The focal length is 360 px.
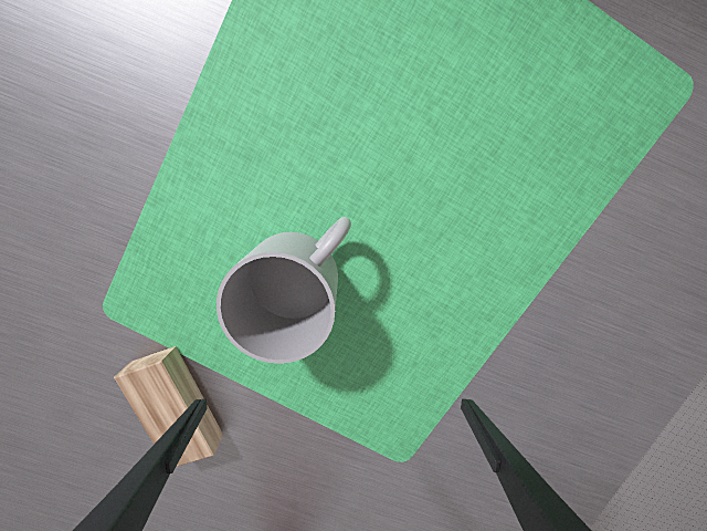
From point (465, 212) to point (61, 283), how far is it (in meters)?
0.373

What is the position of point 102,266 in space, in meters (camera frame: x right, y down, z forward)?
(-0.230, 0.001, 0.320)

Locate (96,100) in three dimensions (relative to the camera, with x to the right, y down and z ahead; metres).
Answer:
(-0.209, -0.134, 0.284)

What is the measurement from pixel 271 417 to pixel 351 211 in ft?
0.738

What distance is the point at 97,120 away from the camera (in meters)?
0.288

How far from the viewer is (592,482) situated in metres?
0.392

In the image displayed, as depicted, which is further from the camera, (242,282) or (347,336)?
(347,336)

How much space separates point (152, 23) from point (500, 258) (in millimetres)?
340

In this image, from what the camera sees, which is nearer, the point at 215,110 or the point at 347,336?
the point at 215,110

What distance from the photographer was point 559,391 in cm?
36.2

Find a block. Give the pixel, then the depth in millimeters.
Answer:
(166, 398), 323 millimeters

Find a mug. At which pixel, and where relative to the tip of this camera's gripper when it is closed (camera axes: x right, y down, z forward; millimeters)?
(283, 295), offset (-57, -30, 175)

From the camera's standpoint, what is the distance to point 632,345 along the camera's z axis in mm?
350

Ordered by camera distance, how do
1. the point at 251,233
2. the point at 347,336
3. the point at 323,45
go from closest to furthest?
the point at 323,45 < the point at 251,233 < the point at 347,336

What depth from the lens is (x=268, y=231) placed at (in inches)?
12.37

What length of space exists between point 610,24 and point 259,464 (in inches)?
19.74

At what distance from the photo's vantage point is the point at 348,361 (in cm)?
34.9

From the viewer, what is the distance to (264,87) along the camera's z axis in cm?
28.4

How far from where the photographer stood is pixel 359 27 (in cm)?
27.4
